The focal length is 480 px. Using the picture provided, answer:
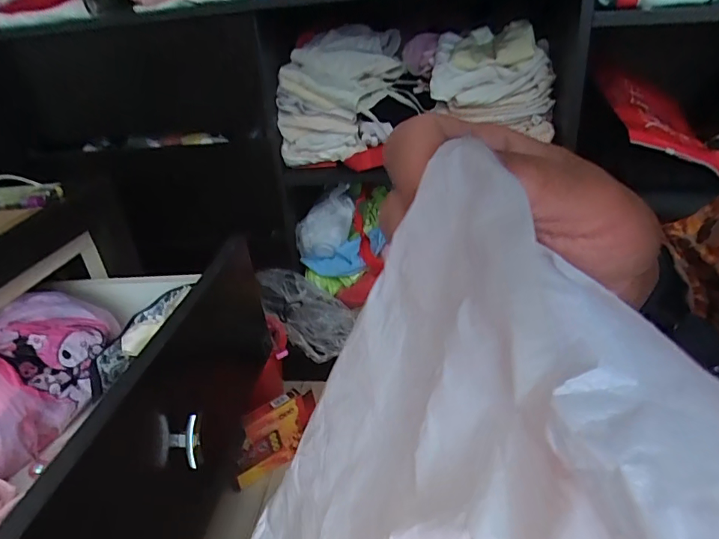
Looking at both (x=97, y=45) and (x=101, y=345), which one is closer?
(x=101, y=345)

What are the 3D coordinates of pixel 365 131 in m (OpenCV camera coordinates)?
(0.011, -0.246, 0.847)

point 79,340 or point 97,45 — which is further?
point 97,45

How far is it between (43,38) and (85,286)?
0.477 metres

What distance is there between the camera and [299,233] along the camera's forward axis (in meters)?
0.928

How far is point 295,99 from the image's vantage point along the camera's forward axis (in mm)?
803

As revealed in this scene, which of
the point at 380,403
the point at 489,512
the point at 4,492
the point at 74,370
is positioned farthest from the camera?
the point at 74,370

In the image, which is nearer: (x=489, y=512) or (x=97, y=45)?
(x=489, y=512)

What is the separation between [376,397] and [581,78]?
29.06 inches

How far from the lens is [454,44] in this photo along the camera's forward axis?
0.824 meters

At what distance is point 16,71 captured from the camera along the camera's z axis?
30.96 inches

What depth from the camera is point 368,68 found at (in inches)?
33.33

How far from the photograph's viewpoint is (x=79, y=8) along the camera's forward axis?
0.709 metres

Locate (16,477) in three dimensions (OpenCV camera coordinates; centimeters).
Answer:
(-27.3, 16.6, 38.0)

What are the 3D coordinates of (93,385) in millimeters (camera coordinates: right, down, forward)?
(-242, 105, 434)

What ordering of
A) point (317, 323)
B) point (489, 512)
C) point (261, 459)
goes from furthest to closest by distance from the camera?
point (317, 323)
point (261, 459)
point (489, 512)

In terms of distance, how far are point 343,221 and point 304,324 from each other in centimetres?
21.1

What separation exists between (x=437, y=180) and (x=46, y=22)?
2.780ft

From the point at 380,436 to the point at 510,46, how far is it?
0.814 metres

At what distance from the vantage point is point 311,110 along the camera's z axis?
0.829 m

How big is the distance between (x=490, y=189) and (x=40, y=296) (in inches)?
19.85

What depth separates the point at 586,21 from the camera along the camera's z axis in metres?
0.664

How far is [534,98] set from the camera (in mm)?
792
